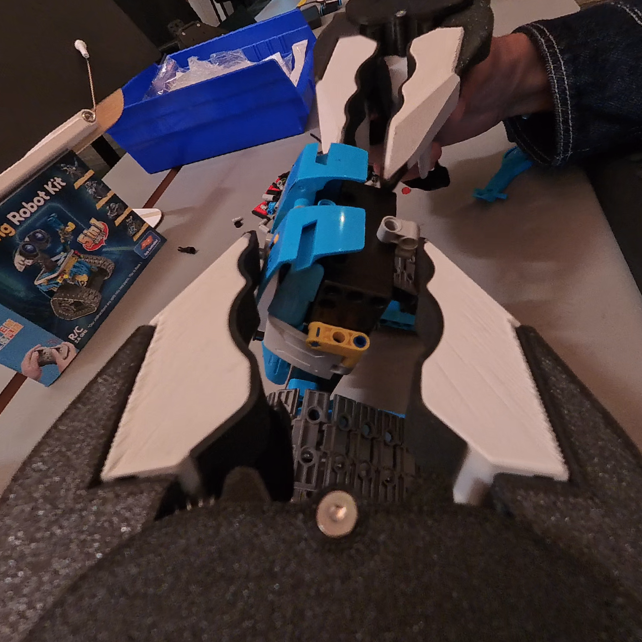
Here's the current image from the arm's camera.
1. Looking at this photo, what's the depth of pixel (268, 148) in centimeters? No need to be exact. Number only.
49
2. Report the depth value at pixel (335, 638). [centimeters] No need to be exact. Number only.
5
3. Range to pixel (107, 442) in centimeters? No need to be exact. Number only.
7
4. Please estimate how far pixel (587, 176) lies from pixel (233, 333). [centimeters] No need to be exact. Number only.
33
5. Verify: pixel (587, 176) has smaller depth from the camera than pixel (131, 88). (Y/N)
Y.
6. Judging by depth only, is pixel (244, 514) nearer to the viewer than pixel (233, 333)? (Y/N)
Y.
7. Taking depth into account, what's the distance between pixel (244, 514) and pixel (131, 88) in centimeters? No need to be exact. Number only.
70
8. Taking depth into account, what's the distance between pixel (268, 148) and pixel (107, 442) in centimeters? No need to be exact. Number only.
50
